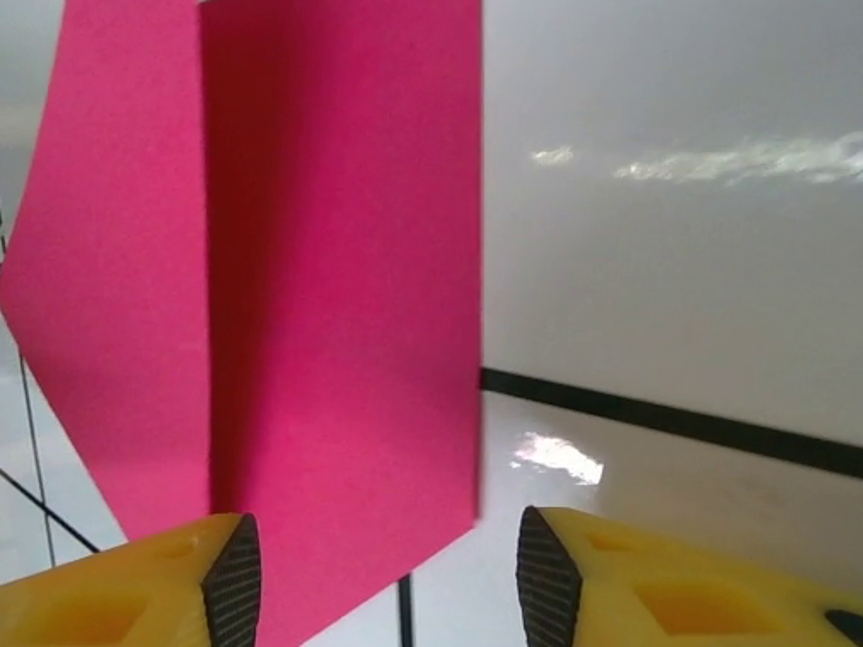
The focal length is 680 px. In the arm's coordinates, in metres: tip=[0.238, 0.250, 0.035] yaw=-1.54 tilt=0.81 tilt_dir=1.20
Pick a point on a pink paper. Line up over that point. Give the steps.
Pink paper: at (130, 270)
Spot straight below the gripper: (494, 484)
Gap right in the picture ≈ -0.065 m
Gap up in the picture ≈ 0.033 m
Picture right, in the arm's axes = (cos(yaw), sin(yaw)) = (cos(-1.54), sin(-1.54)) = (0.031, -1.000)
Picture up, in the arm's axes = (-sin(yaw), cos(yaw)) = (1.000, 0.031)
Move = gap right × picture right + gap up × picture up = -0.065 × (0.031, -1.000) + 0.033 × (1.000, 0.031) = (0.031, 0.066) m
New position = tip + move = (0.238, 0.250) + (0.031, 0.066) = (0.269, 0.316) m
Length of the move = √(0.031² + 0.066²) = 0.073 m
Lined up before moving (within 0.02 m)? 0.073 ≥ 0.02, so no
